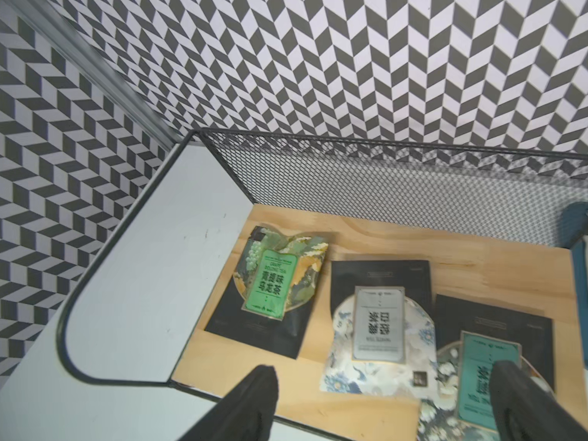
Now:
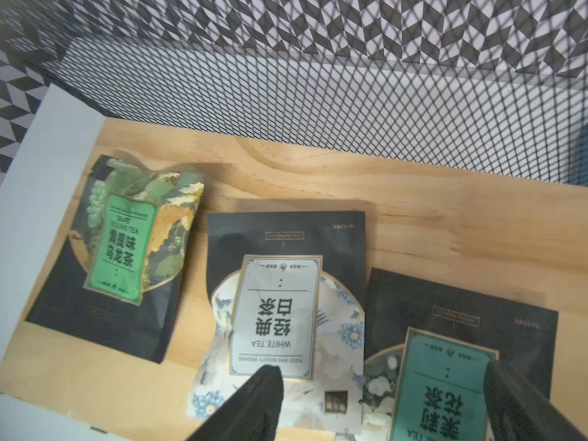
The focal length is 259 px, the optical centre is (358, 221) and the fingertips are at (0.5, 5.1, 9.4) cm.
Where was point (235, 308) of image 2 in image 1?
[354, 317]
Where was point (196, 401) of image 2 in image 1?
[327, 380]
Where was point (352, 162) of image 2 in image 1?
[416, 232]
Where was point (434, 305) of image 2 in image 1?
[476, 316]
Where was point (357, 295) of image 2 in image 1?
[427, 311]
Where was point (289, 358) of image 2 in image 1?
[390, 349]
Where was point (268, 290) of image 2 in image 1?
[373, 307]
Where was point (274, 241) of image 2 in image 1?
[373, 277]
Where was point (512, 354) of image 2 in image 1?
[528, 345]
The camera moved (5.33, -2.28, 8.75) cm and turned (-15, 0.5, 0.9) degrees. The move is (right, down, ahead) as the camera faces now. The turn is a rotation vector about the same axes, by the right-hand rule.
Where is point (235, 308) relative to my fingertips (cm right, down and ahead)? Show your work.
Same point in image 1: (354, 317)
Lens distortion: small
Without the rotation = (354, 317) rotated by (15, -0.5, -0.9) degrees = (353, 245)
Shift in x = 353 - 235 = 118 px
Pixels from centre = 353 - 358 = -5 px
Depth = (focal length · move right - pixels from centre · move ahead) / shift = (259 · 5.33 - (-5) · 8.75) / 118 = (1380.47 - (-43.75)) / 118 = 1424.22 / 118 = 12.1 cm
Right of the camera ≈ -5.7 cm
Down from the camera ≈ 3.8 cm
Offset = (right, down, depth) - fingertips = (-5.7, 3.8, 12.1) - (0.5, 5.1, 9.4) = (-6.2, -1.3, 2.7) cm
Would closing now pinch that exact spot? no
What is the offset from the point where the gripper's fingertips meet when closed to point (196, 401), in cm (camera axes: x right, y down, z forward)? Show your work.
Same point in image 1: (327, 380)
Lens distortion: small
Without the rotation = (327, 380) rotated by (15, -0.5, -0.9) degrees = (330, 298)
Shift in x = 330 - 196 = 134 px
Pixels from centre = 330 - 358 = -28 px
Depth = (focal length · move right - pixels from centre · move ahead) / shift = (259 · 5.33 - (-28) · 8.75) / 134 = (1380.47 - (-245)) / 134 = 1625.47 / 134 = 12.1 cm
Right of the camera ≈ -7.7 cm
Down from the camera ≈ 7.9 cm
Offset = (right, down, depth) - fingertips = (-7.7, 7.9, 12.1) - (0.5, 5.1, 9.4) = (-8.2, 2.8, 2.7) cm
Would closing now pinch that exact spot? no
